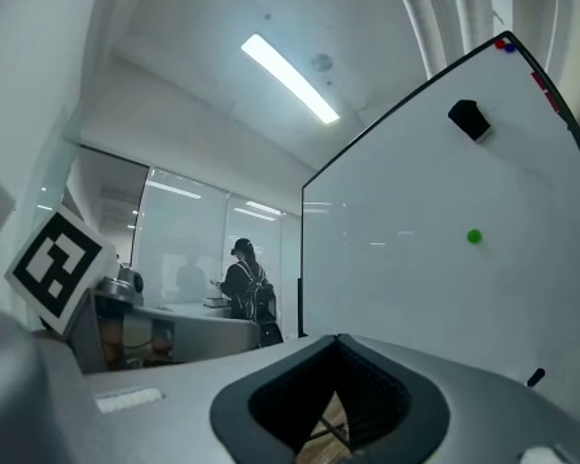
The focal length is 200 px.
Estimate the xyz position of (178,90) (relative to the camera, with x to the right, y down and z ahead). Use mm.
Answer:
(-1623, -1905, 2344)

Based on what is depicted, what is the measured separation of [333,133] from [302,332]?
2767 millimetres

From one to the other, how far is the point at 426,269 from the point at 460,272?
9.3 cm

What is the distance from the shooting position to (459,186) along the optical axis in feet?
1.152

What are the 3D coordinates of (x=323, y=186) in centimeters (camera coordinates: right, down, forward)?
(16.5, -23.6, 98.8)

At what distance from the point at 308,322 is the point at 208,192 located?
7.501 feet

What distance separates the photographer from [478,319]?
0.899 feet

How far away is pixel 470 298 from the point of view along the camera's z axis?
0.300 metres

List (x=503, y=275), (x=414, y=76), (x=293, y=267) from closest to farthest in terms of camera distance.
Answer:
(x=503, y=275)
(x=414, y=76)
(x=293, y=267)

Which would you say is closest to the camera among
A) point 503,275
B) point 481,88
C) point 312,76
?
point 503,275

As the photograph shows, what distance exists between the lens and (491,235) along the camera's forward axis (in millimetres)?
273

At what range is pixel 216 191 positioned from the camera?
2.742 metres

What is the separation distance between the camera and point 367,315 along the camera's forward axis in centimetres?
60.7

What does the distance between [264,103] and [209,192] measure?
1389mm

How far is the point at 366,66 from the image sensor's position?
154.8 centimetres

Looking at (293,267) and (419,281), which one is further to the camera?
(293,267)

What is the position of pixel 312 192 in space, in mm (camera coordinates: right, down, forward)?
(124, -221, 1098)

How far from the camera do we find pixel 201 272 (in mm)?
2496

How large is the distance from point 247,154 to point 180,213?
1307 millimetres

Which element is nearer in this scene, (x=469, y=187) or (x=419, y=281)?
(x=469, y=187)

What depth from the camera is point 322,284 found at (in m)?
0.912

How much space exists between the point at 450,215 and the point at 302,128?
2906 millimetres
